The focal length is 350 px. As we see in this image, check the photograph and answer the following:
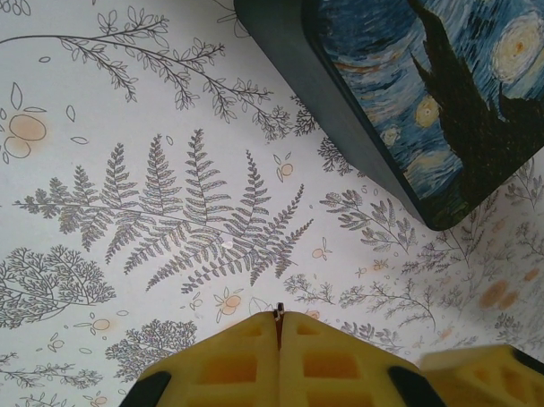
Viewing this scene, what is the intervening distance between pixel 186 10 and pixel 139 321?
17.8cm

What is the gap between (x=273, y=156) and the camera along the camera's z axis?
0.20m

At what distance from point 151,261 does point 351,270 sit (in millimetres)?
149

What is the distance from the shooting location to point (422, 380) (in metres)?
0.06

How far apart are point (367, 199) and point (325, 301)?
9.1 centimetres

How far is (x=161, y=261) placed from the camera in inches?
7.95

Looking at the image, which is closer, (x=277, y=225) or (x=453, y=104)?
(x=453, y=104)

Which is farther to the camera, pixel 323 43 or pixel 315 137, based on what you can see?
pixel 315 137

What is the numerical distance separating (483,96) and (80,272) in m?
0.21

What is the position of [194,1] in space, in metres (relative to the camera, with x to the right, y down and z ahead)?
(-0.032, -0.085, 0.145)

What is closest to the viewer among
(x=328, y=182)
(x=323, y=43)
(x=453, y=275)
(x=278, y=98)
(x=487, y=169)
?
(x=323, y=43)

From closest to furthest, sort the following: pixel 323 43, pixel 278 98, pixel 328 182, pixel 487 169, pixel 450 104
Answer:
pixel 323 43
pixel 450 104
pixel 487 169
pixel 278 98
pixel 328 182

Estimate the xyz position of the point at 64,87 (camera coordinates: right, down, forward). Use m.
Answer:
(-0.086, -0.048, 0.143)

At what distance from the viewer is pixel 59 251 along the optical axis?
177mm

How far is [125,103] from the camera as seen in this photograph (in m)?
0.15

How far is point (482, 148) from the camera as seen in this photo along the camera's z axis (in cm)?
14.3

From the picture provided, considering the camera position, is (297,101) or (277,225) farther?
(277,225)

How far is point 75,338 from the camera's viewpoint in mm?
206

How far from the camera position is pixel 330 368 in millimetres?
73

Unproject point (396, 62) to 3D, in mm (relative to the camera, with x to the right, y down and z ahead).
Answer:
(39, -44, 108)

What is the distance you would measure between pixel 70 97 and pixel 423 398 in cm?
16.1

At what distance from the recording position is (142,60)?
149mm

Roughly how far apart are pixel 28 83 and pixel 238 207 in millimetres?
113
